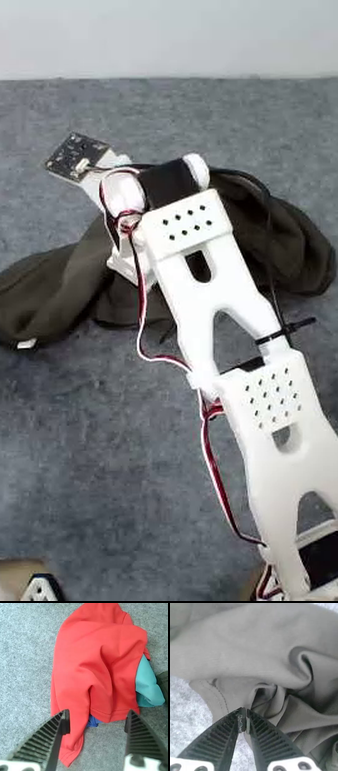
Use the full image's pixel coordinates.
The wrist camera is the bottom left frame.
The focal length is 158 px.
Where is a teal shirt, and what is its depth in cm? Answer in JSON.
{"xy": [145, 683], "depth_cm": 23.5}
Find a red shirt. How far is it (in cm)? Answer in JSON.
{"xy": [97, 662], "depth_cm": 22.3}
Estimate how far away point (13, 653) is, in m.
0.356
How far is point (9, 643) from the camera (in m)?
0.364
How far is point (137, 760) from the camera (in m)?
0.077
